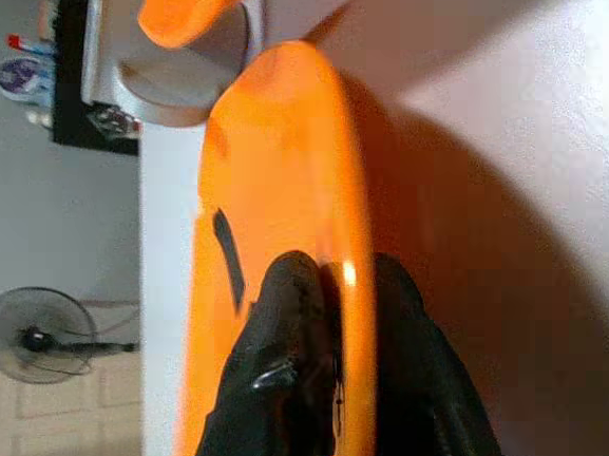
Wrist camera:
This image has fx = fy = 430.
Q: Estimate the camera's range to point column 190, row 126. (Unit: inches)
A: 9.5 inches
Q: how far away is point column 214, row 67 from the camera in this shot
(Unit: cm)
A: 24.6 centimetres
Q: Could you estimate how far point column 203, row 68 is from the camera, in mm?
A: 243 millimetres
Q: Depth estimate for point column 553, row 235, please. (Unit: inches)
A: 3.4 inches
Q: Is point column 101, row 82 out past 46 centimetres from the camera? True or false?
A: false
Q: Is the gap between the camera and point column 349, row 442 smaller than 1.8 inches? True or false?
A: false
